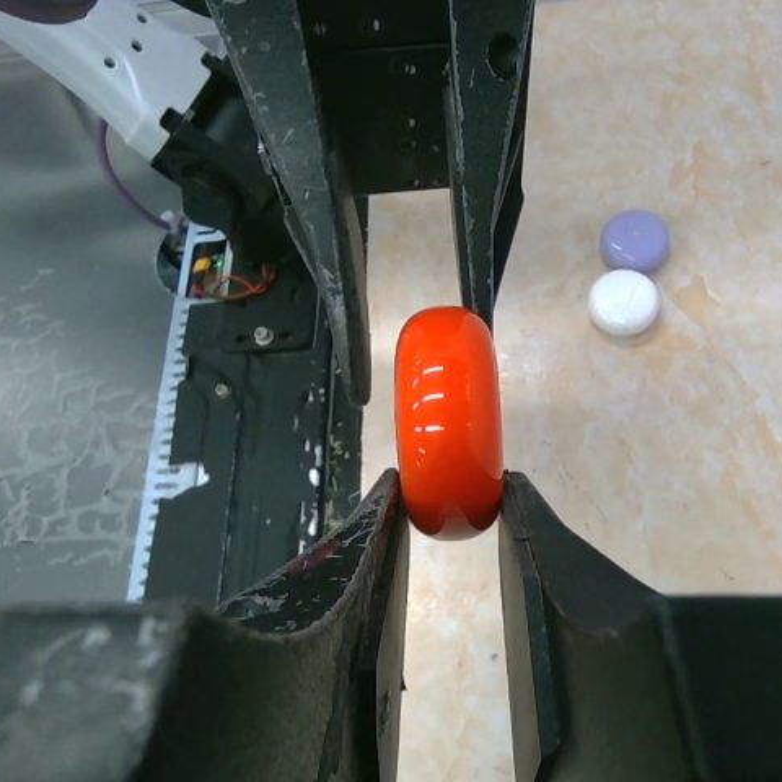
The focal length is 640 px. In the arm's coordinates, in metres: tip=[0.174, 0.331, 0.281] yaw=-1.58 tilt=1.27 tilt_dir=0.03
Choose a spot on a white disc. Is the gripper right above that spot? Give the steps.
White disc: at (626, 297)
Spot straight below the gripper: (462, 482)
Error right in the picture ≈ 0.084 m
Error up in the picture ≈ 0.193 m
Picture right, in the arm's axes = (cos(yaw), sin(yaw)) = (cos(-1.58), sin(-1.58)) = (-0.009, -1.000)
Picture up, in the arm's axes = (-sin(yaw), cos(yaw)) = (1.000, -0.009)
Move = error right × picture right + error up × picture up = 0.084 × (-0.009, -1.000) + 0.193 × (1.000, -0.009) = (0.192, -0.086) m
Goal = tip + move = (0.174, 0.331) + (0.192, -0.086) = (0.366, 0.245) m
Distance to move = √(0.192² + (-0.086)²) = 0.210 m
Lined up (within 0.02 m)? 0.210 ≥ 0.02, so no
